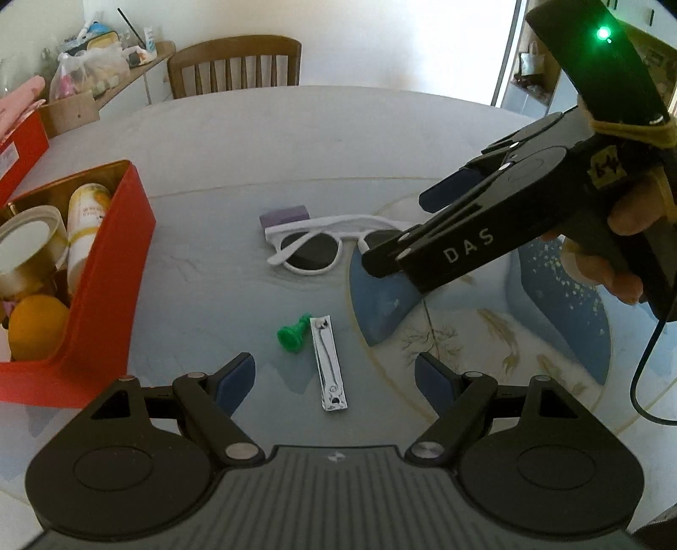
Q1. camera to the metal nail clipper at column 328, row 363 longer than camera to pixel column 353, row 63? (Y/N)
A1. N

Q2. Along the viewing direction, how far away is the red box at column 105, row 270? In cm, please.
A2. 15.6 centimetres from the camera.

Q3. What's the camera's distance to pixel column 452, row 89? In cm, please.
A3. It's about 107.2 centimetres away.

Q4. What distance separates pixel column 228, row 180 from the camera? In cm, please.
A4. Depth: 28.9 centimetres.

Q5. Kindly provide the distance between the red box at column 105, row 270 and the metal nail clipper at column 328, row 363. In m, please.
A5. About 0.146 metres, straight-line.

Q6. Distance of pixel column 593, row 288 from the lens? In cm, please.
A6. That's 23.0 centimetres.

